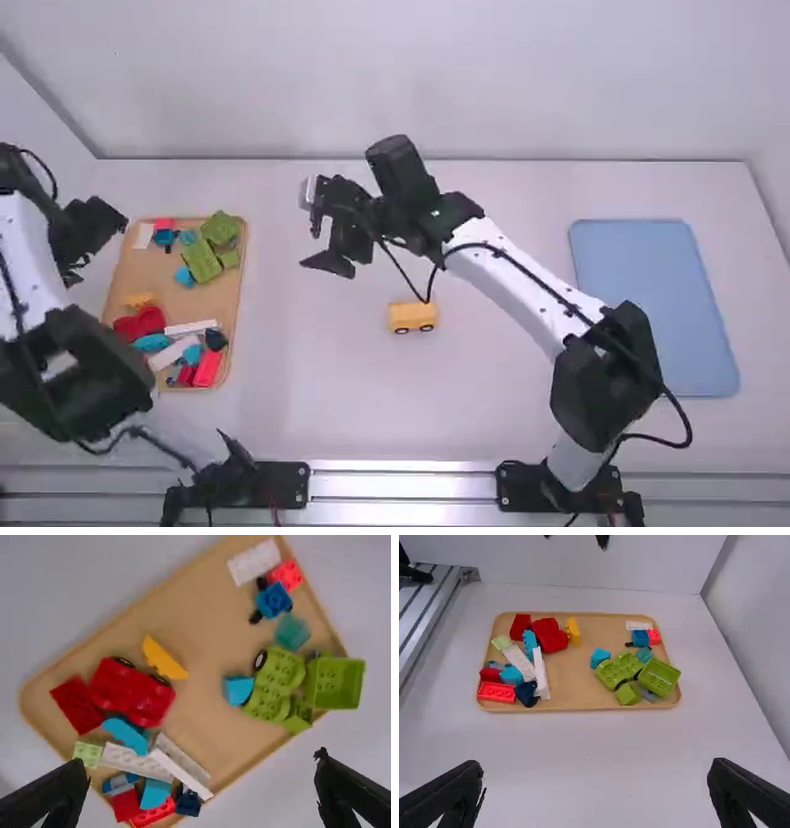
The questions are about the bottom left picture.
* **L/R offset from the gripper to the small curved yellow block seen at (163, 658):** 0.043 meters to the left
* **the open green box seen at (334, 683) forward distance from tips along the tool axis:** 0.205 meters
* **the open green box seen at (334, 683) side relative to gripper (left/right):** right
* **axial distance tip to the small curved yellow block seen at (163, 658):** 0.185 meters
